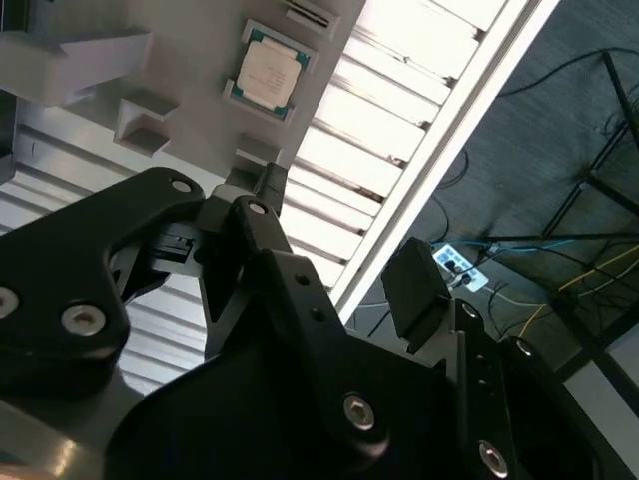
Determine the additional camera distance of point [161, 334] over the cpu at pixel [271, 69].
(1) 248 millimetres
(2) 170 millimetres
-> 2
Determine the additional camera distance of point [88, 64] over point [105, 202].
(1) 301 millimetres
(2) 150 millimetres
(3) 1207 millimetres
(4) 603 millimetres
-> 2
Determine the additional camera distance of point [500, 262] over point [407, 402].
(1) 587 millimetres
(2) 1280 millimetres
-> 2
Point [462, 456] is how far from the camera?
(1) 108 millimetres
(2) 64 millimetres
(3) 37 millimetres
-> 2
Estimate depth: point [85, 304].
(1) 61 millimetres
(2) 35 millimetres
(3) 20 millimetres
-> 1
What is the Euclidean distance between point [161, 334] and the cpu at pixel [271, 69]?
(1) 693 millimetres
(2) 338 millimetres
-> 2
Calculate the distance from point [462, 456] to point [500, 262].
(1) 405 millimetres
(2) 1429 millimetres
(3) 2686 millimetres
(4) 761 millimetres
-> 2
